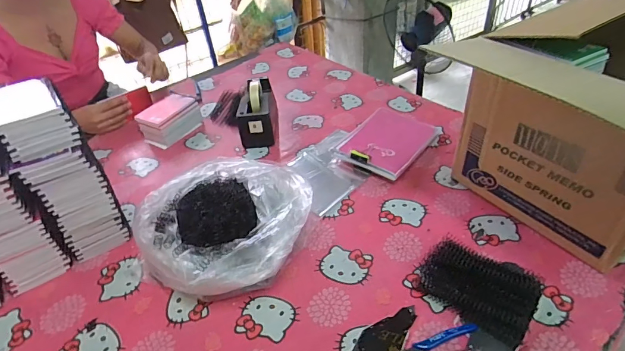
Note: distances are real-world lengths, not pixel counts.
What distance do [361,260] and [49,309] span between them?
0.516m

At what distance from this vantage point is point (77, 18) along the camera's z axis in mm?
1117

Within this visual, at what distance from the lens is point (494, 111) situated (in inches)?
24.97

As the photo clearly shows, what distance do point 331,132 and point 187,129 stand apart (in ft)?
1.228

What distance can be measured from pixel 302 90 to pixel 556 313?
32.66 inches

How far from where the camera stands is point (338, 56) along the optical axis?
2.289m

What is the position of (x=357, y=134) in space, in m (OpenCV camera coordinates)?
(0.104, -0.095, 0.888)

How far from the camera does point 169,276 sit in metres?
0.568

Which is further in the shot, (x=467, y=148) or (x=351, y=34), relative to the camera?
(x=351, y=34)

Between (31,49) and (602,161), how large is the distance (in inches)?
53.13

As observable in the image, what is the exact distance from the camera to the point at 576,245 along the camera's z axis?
611mm

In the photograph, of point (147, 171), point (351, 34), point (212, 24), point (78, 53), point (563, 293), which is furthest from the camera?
point (351, 34)

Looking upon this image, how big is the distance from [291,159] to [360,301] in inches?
15.76

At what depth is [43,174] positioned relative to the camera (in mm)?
571

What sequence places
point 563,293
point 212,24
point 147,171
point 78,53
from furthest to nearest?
point 212,24, point 78,53, point 147,171, point 563,293

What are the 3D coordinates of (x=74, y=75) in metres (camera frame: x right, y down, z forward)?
(-0.686, -0.289, 1.104)

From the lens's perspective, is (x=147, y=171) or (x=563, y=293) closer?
(x=563, y=293)

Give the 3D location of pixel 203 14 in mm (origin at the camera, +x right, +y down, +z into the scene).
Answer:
(-508, -753, 1791)

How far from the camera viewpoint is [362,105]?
1053 millimetres

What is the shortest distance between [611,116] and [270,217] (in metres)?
0.465

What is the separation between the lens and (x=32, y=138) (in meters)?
0.542

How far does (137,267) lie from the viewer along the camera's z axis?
26.32 inches
